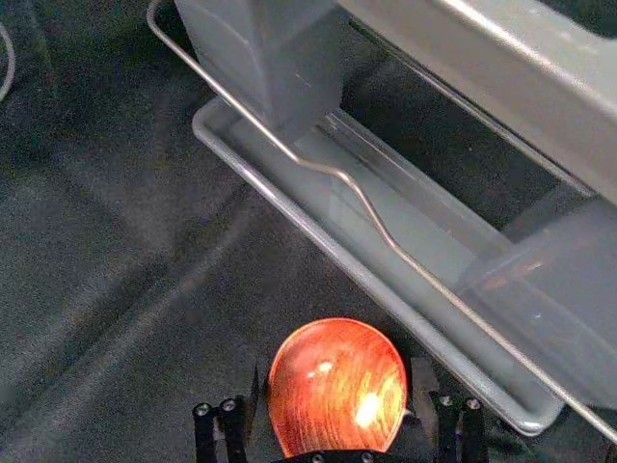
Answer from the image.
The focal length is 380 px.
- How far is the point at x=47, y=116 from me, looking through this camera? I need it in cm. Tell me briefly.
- The scene depth at the point at x=47, y=116 is 24.2 cm.
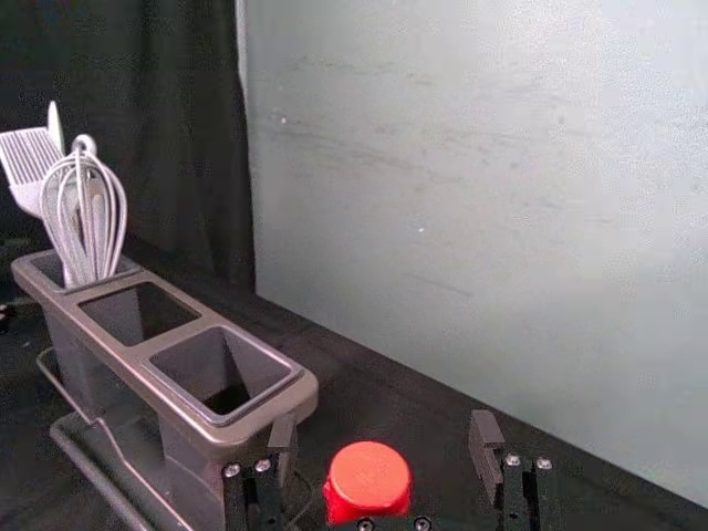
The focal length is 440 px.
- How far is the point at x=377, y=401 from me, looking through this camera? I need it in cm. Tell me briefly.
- The scene depth at the point at x=377, y=401 is 43.5 cm.
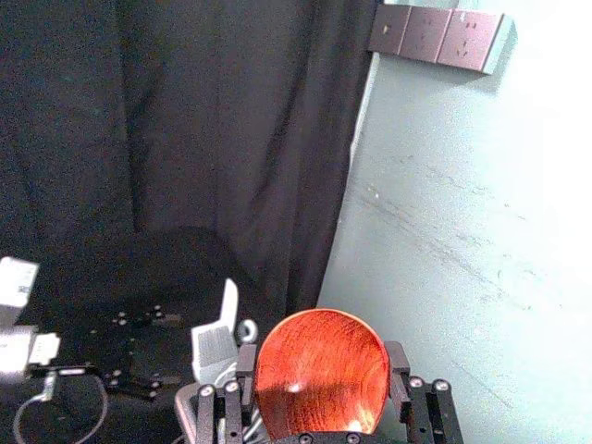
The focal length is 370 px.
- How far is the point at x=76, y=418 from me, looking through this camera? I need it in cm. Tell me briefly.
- The scene depth at the point at x=76, y=418 is 44.1 cm.
